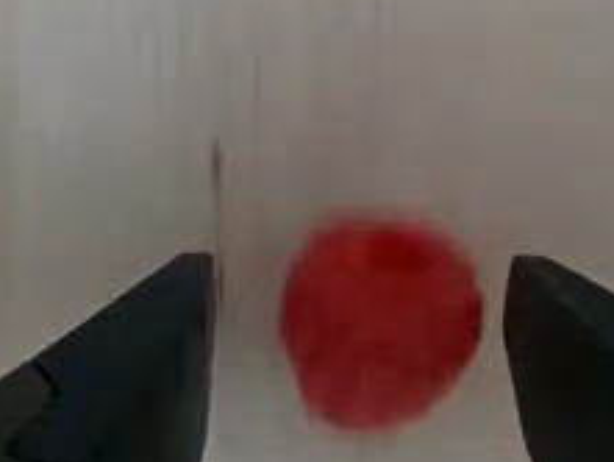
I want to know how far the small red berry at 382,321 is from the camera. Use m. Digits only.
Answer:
0.121
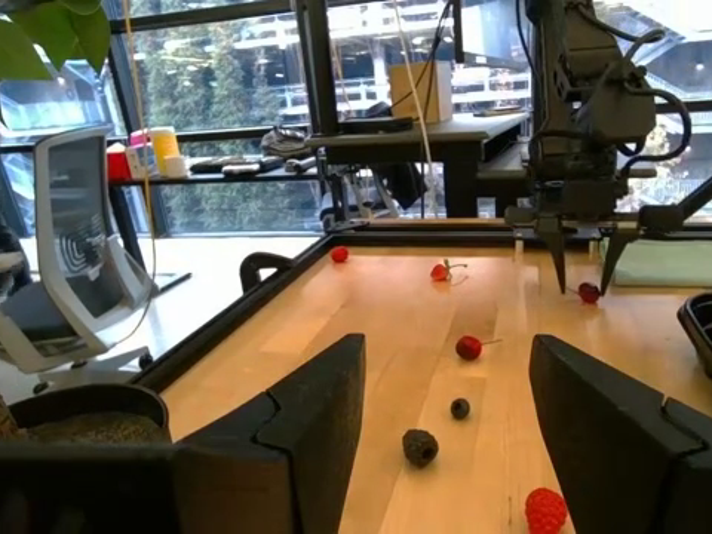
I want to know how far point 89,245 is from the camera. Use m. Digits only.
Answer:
1.886
